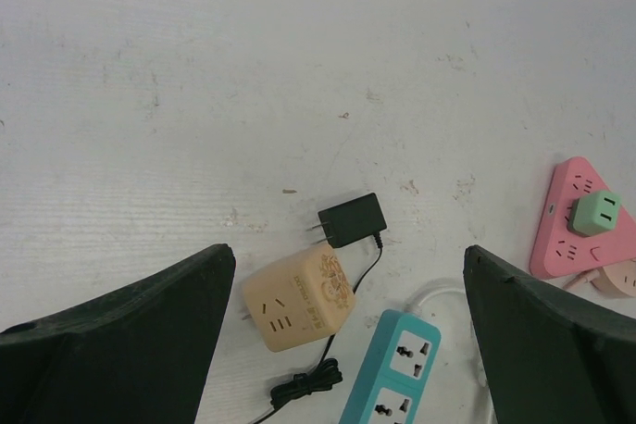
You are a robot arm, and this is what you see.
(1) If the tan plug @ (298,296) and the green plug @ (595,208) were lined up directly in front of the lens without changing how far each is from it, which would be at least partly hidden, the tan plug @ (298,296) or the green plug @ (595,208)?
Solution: The green plug
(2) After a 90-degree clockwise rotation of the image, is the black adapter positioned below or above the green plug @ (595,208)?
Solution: Above
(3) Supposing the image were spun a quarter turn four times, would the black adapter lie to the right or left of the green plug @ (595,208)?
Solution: Left
